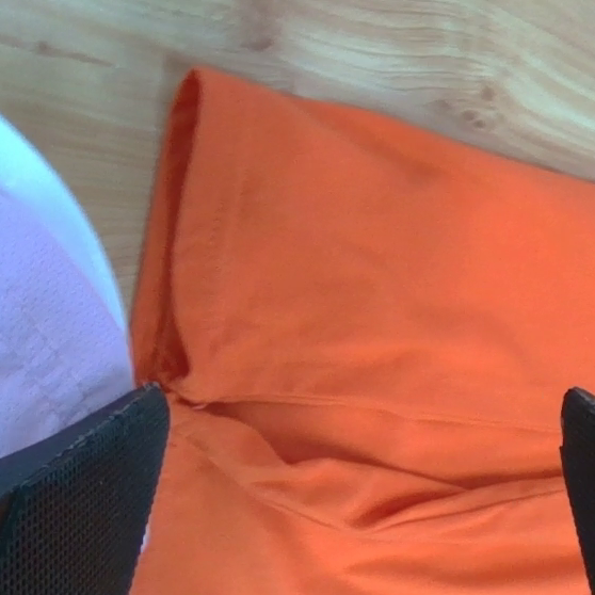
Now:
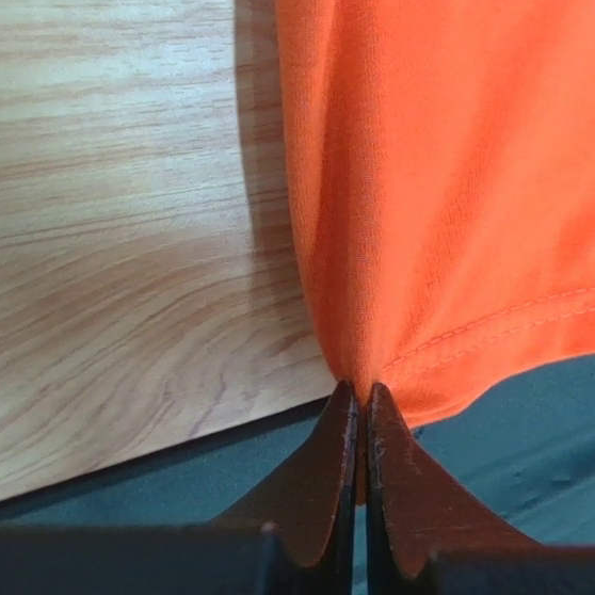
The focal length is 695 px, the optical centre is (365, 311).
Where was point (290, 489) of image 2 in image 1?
on the gripper
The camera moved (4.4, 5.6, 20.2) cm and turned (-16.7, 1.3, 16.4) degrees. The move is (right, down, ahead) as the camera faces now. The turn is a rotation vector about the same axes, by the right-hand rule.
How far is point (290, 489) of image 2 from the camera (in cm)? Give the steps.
In image 1: it moves with the camera, so can't triangulate
Depth ≈ 8.8 cm
